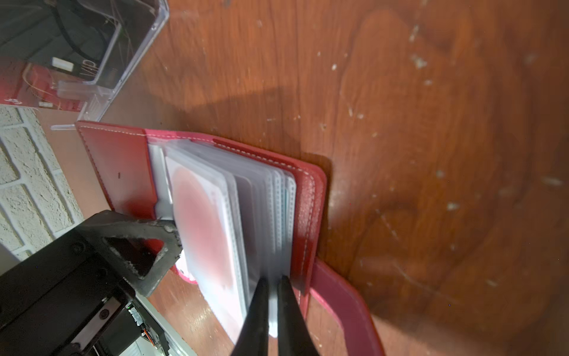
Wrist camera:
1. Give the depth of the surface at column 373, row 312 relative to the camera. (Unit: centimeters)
8.2 centimeters
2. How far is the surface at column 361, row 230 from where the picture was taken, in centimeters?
7.3 centimeters
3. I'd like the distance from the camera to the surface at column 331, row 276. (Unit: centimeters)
8.4 centimeters
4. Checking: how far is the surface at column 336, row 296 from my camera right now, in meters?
0.083 meters
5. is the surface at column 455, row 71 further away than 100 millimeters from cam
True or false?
False
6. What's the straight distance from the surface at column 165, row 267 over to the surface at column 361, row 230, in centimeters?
12.6 centimeters
